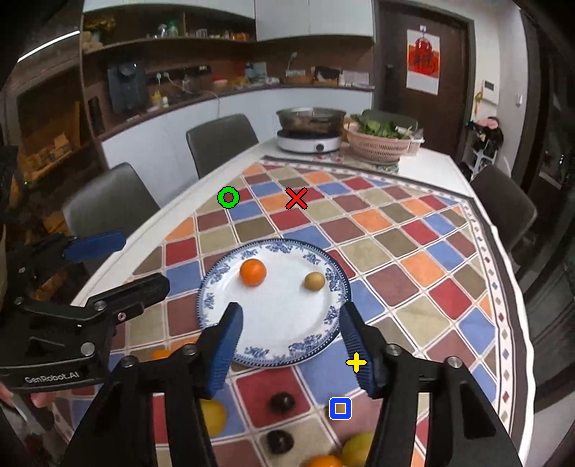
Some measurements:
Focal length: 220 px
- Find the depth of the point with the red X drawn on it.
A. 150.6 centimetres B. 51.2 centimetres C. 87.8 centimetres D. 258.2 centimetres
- B
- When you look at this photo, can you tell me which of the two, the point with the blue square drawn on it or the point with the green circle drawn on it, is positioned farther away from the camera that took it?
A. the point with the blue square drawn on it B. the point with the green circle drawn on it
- B
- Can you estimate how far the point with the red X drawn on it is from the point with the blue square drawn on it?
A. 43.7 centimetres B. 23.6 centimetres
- A
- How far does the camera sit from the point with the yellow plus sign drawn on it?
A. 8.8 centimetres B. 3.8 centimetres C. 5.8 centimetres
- A
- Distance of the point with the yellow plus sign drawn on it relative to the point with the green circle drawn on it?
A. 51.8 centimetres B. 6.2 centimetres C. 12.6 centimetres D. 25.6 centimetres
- A
